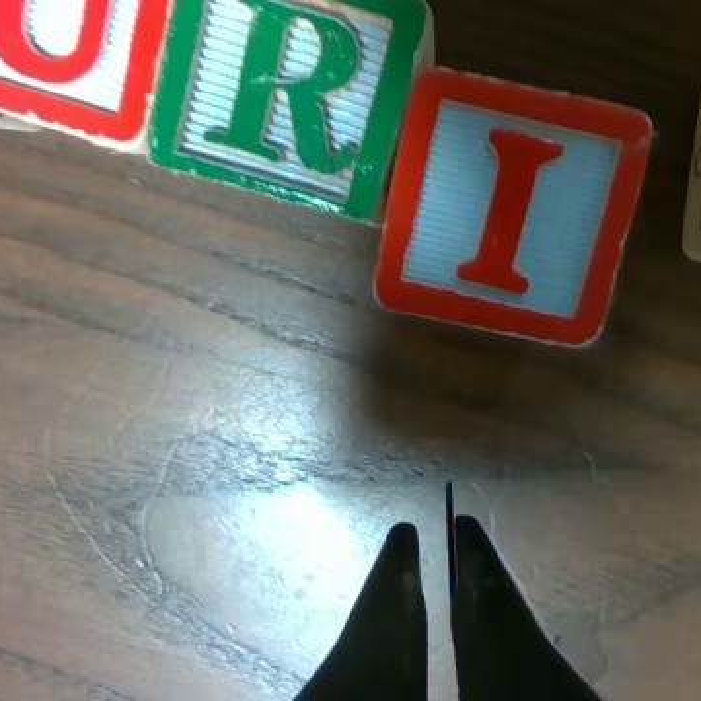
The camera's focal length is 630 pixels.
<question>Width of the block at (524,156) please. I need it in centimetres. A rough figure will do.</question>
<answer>Close to 3 centimetres.</answer>
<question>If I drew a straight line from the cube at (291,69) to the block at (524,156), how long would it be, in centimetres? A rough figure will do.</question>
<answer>About 3 centimetres, straight-line.</answer>
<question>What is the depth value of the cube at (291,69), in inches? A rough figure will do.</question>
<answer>Looks like 3 inches.</answer>
